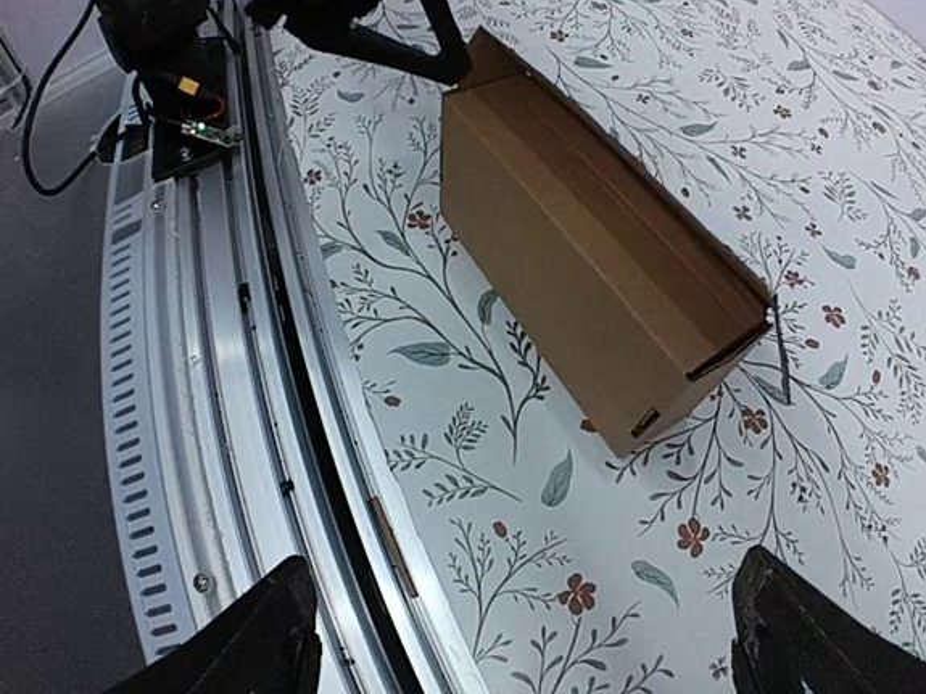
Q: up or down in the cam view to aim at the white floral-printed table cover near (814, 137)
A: up
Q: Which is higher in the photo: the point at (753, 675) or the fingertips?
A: the fingertips
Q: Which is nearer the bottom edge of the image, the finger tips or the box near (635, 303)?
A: the finger tips
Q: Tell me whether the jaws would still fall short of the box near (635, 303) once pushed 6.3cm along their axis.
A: yes
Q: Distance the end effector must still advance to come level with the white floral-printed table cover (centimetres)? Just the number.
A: 35.1
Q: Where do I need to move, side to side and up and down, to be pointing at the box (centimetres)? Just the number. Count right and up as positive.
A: 4.4, 0.1
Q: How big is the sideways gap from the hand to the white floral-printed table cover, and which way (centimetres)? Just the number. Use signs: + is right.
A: 24.5
